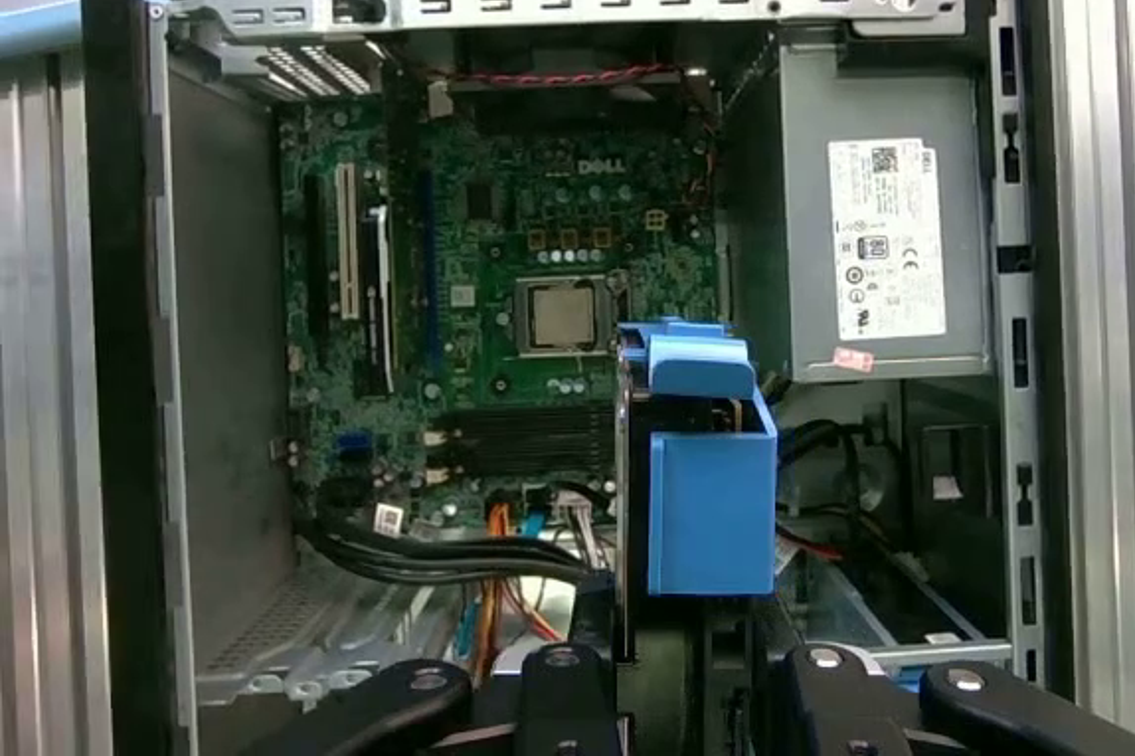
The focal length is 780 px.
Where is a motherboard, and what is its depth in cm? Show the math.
Position in the image: (471, 246)
Opposite edges: (285, 299), (716, 294)
Apparent size = √((716 - 285)² + (299 - 294)²) = 431 px
Actual size ≈ 24.2 cm
Depth = focal length · actual size / apparent size = 780 · 24.2 / 431 = 43.8 cm
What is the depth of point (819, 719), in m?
0.093
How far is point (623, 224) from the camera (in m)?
0.443
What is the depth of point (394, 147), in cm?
37.8
